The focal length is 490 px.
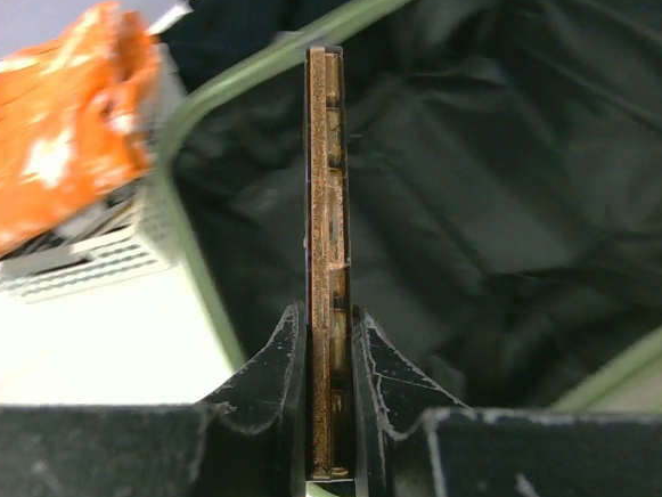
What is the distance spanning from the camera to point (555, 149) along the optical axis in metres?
0.455

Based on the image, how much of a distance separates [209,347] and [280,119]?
0.791ft

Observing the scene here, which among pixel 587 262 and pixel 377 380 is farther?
pixel 587 262

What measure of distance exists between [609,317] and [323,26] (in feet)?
1.181

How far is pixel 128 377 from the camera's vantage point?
460 millimetres

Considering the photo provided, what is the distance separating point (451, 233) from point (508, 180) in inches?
2.81

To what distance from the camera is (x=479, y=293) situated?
0.406 metres

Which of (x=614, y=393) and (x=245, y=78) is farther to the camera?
(x=245, y=78)

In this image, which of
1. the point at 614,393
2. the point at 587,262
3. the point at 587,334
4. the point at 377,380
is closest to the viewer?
the point at 377,380

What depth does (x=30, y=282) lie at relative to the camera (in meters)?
0.499

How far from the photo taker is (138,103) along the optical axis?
44.6 centimetres

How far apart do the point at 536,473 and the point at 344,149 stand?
0.390 ft

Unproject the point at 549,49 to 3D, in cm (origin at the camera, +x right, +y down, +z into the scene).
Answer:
(20.3, -18.4, 45.5)

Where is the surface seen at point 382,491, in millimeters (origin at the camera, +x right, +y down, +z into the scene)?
(6, 29, 58)

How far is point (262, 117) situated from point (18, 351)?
0.350m

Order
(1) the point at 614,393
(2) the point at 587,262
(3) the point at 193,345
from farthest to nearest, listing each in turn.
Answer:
1. (3) the point at 193,345
2. (2) the point at 587,262
3. (1) the point at 614,393

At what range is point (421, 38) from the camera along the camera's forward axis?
0.522m

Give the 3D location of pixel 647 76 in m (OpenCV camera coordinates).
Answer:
(0.250, -0.135, 0.384)

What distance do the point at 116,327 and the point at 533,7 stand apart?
0.506 m

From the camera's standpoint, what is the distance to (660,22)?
374 millimetres

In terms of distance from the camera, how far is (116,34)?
0.500 metres

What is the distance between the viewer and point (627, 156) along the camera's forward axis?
1.354ft
